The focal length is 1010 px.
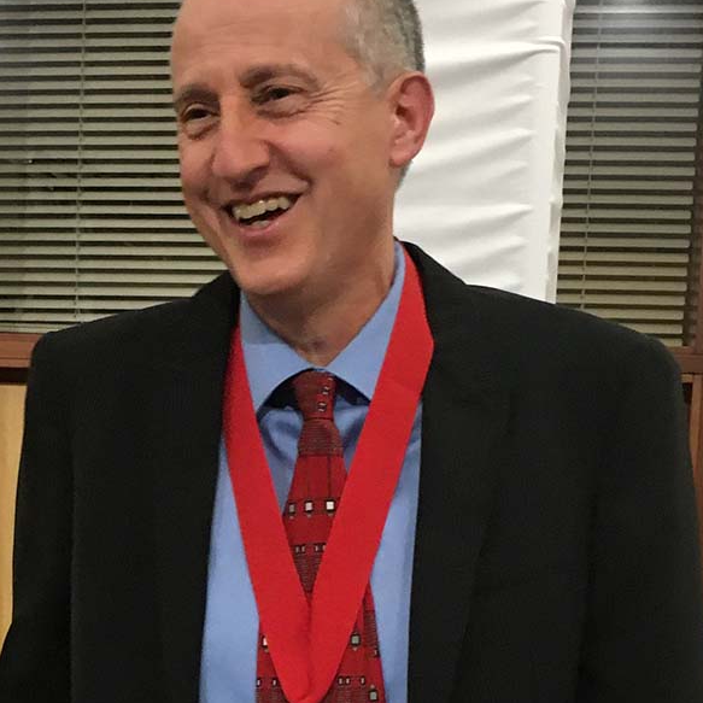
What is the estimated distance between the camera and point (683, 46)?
92.1 inches

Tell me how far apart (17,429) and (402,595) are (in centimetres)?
164

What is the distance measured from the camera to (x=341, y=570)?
969mm

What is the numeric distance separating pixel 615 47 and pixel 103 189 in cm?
127

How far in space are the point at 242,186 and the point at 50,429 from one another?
1.18 feet

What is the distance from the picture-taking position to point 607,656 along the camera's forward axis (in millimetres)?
978

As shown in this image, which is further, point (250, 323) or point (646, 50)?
point (646, 50)

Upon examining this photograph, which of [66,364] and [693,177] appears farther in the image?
[693,177]

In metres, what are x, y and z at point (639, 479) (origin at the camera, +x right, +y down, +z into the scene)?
(0.28, 0.12, 0.98)

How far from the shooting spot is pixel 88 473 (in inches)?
41.0

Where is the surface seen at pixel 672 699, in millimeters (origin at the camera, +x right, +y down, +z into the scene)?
(301, 328, 957)

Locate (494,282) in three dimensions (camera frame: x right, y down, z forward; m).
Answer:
(0.20, -0.10, 1.45)

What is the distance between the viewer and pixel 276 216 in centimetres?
97

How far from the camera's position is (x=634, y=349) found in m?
1.03

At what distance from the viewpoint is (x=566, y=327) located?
105 centimetres

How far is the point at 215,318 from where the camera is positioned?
1.11 m

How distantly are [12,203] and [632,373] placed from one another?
190cm

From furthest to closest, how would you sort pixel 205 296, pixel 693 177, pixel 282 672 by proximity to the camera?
1. pixel 693 177
2. pixel 205 296
3. pixel 282 672

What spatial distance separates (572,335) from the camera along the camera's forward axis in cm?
104

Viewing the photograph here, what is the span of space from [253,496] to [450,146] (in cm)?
67

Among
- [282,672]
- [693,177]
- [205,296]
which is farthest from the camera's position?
[693,177]

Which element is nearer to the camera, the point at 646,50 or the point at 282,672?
the point at 282,672

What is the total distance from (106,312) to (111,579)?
63.0 inches
